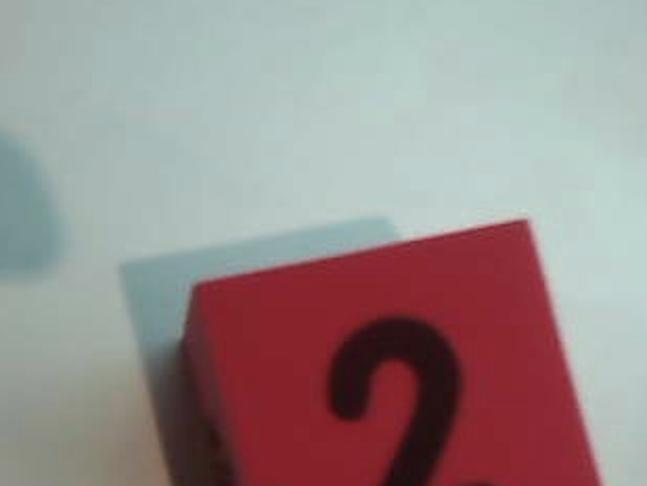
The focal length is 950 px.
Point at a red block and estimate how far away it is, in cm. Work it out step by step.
Pixel: (388, 394)
Edge pixels: (231, 471), (568, 378)
Span in the image = sqrt((568 - 231)^2 + (471 - 378)^2) = 350 px
Actual span: about 5.0 cm
Distance = focal length * actual span / span in the image = 950 * 5.0 / 350 = 13.6 cm
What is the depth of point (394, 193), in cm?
19.0
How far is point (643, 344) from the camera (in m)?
0.202
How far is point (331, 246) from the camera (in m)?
0.184
